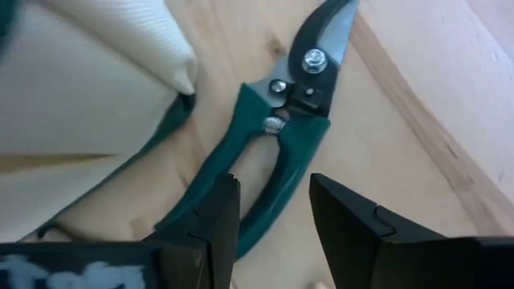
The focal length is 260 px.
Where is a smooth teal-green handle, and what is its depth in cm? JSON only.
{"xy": [300, 136], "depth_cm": 12.8}
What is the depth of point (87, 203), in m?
0.162
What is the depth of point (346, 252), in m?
0.075
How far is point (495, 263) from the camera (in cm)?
3.5
